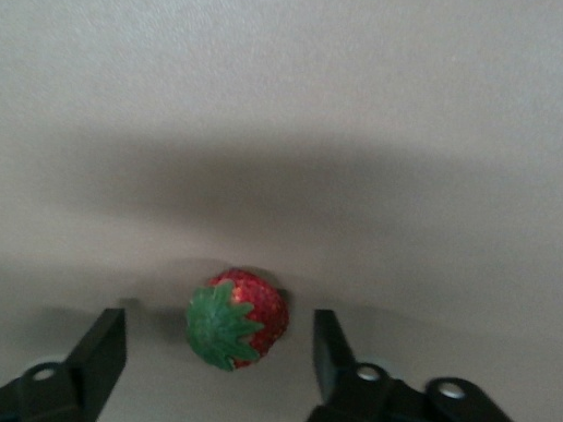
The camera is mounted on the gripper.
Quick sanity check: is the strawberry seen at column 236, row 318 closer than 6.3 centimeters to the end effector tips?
Yes

